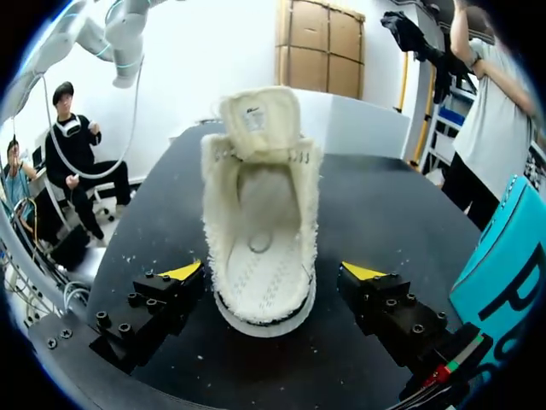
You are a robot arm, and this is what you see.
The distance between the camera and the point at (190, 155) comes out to 37 centimetres.
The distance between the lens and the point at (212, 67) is 111 centimetres.
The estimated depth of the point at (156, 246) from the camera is 16 centimetres.
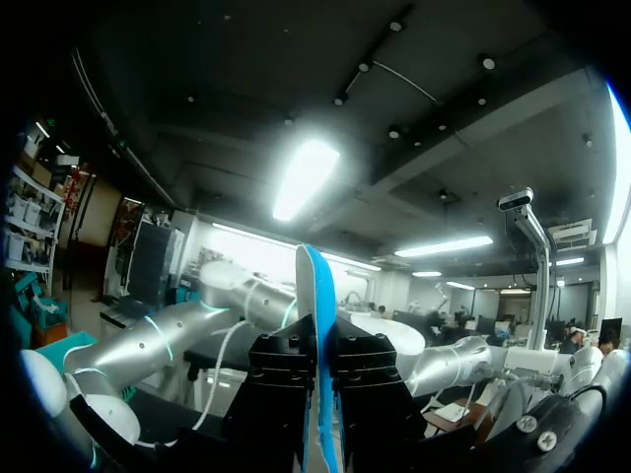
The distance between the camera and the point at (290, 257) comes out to 618 centimetres.
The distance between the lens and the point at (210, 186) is 470 centimetres.
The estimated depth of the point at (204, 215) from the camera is 547 centimetres.
